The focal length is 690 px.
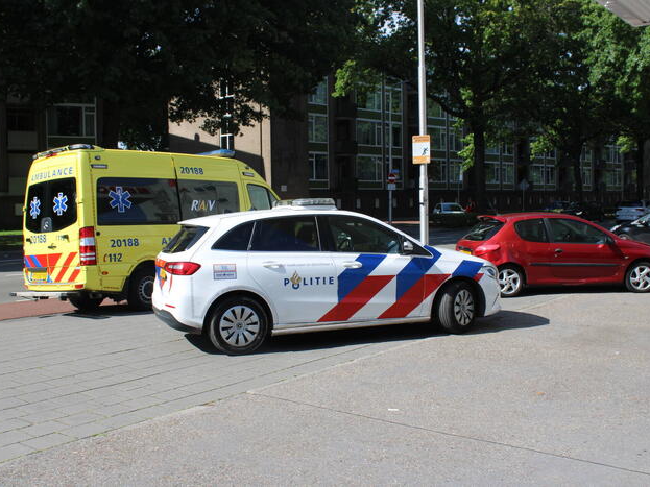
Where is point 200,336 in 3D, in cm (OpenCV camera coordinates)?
(-152, 114, 842)

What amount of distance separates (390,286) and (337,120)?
48049 mm

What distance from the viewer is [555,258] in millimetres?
11565

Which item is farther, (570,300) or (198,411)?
(570,300)

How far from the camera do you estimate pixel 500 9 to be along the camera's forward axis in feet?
108

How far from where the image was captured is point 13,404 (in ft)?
18.4

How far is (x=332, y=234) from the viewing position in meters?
7.88

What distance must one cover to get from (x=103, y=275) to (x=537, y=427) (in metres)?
7.06

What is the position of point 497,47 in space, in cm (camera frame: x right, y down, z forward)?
(832, -948, 3337)

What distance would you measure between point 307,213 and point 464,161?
57.8m

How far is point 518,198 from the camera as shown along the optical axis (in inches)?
2940

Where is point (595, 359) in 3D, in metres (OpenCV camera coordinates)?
(2.71, 1.16, 6.93)

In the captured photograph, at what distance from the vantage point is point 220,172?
11.8m

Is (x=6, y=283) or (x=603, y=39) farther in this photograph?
(x=603, y=39)

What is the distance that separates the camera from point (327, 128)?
5397cm

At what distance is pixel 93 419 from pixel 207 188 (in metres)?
6.77

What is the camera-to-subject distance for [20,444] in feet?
15.2

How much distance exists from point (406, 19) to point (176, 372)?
31.0 metres

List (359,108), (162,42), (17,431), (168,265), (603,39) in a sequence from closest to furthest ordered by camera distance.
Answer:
(17,431) < (168,265) < (162,42) < (603,39) < (359,108)

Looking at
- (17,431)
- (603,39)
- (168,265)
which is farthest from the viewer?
(603,39)

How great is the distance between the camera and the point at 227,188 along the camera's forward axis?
11.9 m

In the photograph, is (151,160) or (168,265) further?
(151,160)

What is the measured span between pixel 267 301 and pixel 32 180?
5.34 metres
